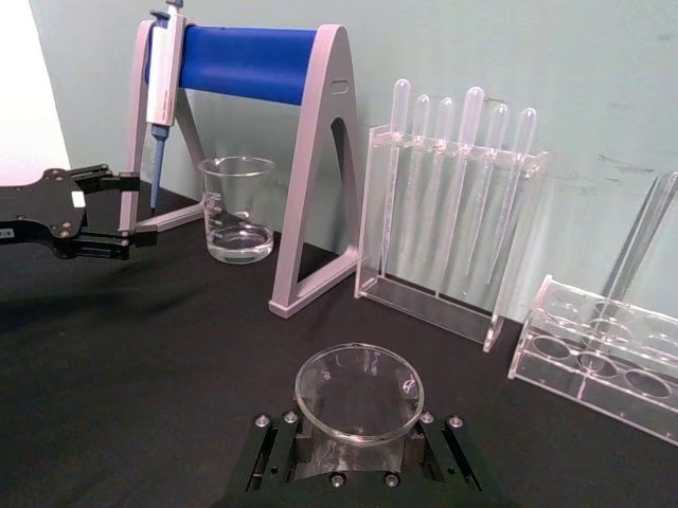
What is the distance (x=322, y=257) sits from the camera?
1.855 feet

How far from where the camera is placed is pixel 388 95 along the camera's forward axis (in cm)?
45.5

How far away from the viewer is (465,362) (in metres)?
0.39

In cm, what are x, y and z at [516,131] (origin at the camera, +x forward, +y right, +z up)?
(34.2, 14.8, 10.1)

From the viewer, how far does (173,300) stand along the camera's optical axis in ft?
1.48

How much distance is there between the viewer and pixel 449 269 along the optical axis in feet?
1.56

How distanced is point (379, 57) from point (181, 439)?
40.6 cm

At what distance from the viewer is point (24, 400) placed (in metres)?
0.32

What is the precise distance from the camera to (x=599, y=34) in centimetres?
32.9

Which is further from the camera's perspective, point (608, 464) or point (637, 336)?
point (637, 336)

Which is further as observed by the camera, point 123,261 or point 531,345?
point 123,261

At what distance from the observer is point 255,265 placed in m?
0.53

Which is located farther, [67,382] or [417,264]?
[417,264]

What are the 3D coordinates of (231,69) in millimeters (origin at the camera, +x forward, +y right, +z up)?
(441, -112, 197)

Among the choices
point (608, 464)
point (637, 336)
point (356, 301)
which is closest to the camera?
point (608, 464)

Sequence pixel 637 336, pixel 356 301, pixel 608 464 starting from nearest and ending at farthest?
pixel 608 464 → pixel 637 336 → pixel 356 301

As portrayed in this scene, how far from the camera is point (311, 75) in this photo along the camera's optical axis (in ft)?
1.24

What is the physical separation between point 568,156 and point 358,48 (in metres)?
0.24

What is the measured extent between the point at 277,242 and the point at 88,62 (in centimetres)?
56.3

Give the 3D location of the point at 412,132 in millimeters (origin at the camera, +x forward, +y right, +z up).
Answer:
(400, 73, 117)

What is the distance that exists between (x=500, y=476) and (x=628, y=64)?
327 mm

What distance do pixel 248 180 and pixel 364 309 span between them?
0.20 m

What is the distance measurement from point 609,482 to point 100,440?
357mm
